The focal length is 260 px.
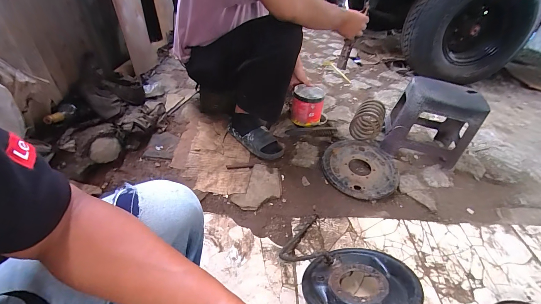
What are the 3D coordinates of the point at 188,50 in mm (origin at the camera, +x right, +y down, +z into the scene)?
(-310, -385, 989)

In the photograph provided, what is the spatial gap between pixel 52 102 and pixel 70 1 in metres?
0.384

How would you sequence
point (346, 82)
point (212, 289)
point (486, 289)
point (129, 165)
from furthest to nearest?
point (346, 82)
point (129, 165)
point (486, 289)
point (212, 289)

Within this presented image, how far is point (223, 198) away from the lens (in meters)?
0.922

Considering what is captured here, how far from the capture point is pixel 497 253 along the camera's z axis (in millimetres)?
846

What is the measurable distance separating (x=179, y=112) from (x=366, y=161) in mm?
887

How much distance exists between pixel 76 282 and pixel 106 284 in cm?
3.4

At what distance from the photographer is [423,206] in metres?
0.961

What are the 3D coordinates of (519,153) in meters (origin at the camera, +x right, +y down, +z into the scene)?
(1.172, 0.006, 1.230)

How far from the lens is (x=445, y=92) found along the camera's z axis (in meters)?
1.015

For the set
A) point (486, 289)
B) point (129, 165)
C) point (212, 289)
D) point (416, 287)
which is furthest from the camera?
point (129, 165)

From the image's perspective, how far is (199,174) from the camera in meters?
0.973

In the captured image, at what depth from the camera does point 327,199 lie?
96.5cm

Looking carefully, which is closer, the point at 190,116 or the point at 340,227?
the point at 340,227

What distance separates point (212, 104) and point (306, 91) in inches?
17.42

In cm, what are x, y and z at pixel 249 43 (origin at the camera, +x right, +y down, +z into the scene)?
(-7.3, -37.1, 89.7)

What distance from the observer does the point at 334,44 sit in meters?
2.209

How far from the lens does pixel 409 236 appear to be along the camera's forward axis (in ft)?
2.865

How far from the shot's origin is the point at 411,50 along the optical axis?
1.686 m

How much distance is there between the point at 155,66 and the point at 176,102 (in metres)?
0.371

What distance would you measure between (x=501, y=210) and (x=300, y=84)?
0.949 m

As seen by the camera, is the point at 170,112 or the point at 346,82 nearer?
the point at 170,112

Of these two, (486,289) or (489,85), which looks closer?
(486,289)
